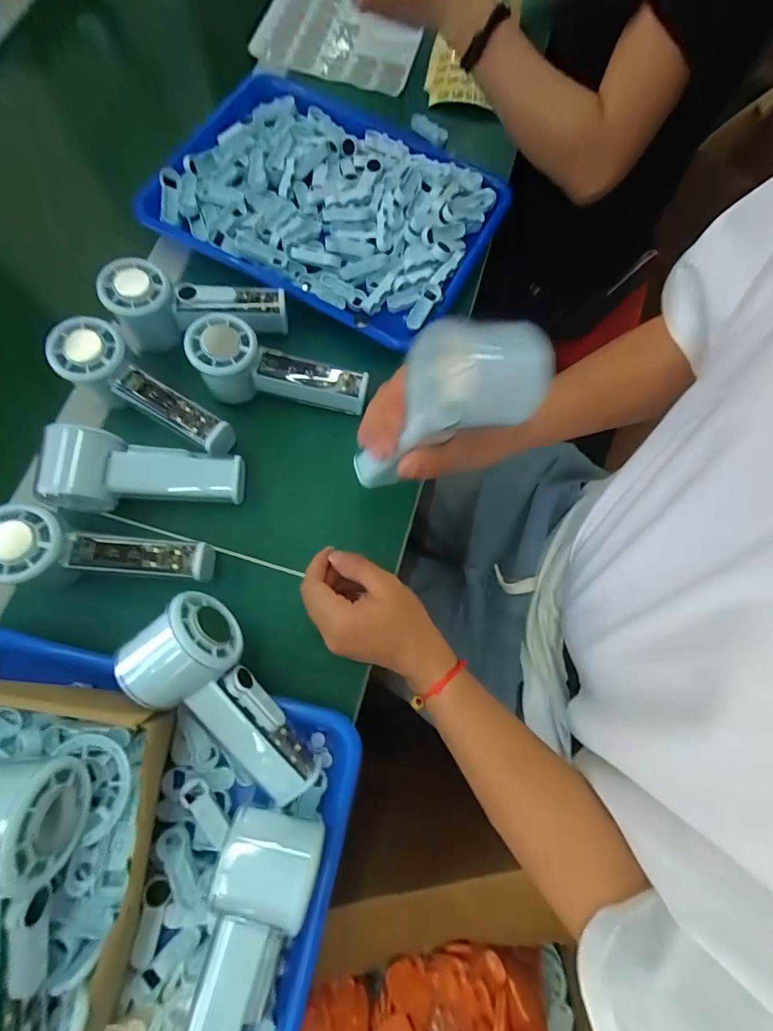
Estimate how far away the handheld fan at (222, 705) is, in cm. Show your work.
Opposite edges: (147, 625), (309, 787)
Real span ≈ 15.4 cm
Span in the image = √((309 − 147)² + (787 − 625)²) = 229 px
Focal length ≈ 430 px
Distance = focal length × real span / span in the image = 430 × 15.4 / 229 = 28.9 cm
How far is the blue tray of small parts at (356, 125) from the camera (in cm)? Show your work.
Opposite edges: (188, 136), (473, 278)
Real span ≈ 32.5 cm
Span in the image = √((473 − 188)² + (278 − 136)²) = 318 px
Distance = focal length × real span / span in the image = 430 × 32.5 / 318 = 43.9 cm
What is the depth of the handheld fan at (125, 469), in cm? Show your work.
Opposite edges: (38, 461), (244, 496)
Real span ≈ 16.8 cm
Span in the image = √((244 − 38)² + (496 − 461)²) = 209 px
Distance = focal length × real span / span in the image = 430 × 16.8 / 209 = 34.6 cm
